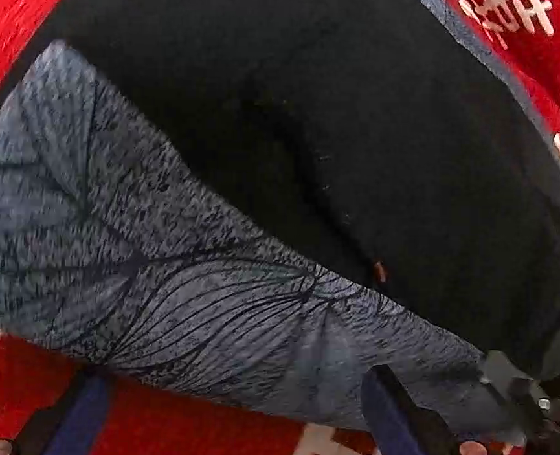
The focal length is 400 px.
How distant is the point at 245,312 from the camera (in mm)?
125

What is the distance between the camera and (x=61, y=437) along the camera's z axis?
71mm

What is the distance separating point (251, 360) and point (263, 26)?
11.6cm

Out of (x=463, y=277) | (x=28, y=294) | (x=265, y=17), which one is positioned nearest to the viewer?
(x=28, y=294)

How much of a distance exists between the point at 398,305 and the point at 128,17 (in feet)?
0.488

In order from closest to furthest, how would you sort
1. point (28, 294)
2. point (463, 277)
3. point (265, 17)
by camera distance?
point (28, 294) → point (265, 17) → point (463, 277)

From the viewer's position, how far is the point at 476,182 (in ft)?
0.646

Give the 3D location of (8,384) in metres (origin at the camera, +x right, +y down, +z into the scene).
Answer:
(-0.094, 0.054, 0.109)

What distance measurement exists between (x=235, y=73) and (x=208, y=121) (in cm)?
1.8

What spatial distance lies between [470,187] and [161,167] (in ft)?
0.515

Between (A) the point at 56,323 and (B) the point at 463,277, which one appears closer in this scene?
(A) the point at 56,323

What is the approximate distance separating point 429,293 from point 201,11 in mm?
149

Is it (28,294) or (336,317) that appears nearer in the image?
(28,294)

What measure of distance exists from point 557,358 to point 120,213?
0.301 m

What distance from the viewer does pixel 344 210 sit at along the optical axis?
147mm

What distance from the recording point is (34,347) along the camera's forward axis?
11.3cm

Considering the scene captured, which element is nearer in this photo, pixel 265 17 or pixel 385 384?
pixel 385 384

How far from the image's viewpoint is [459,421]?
8.08 inches

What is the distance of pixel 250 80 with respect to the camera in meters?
0.125

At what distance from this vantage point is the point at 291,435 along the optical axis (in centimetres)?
18.1

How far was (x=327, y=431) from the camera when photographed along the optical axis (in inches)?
7.66

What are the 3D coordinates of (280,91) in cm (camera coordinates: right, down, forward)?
(0.1, -4.6, 13.1)

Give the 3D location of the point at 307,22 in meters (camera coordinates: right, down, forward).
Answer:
(0.013, -0.082, 0.145)
